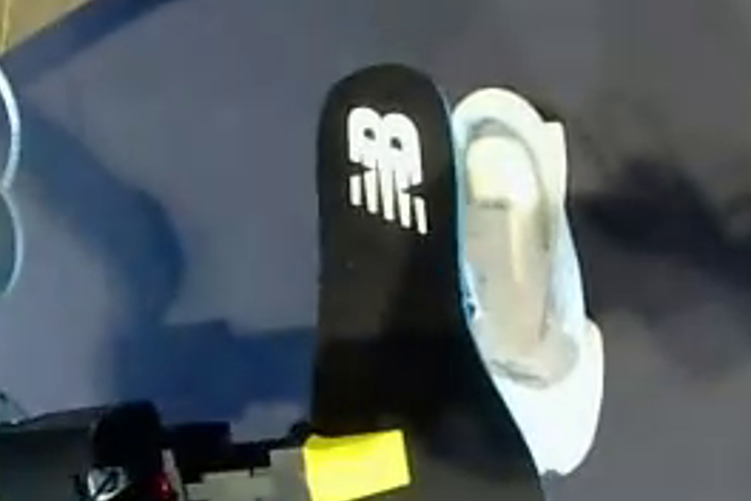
(1) Any idea how wide the white logo is?
Solution: Approximately 0.028m
(2) Distance of the shoe at x=539, y=343 from the lens?
Solution: Approximately 0.392m
(3) What is the distance between the camera and the white logo?
Solution: Approximately 0.241m
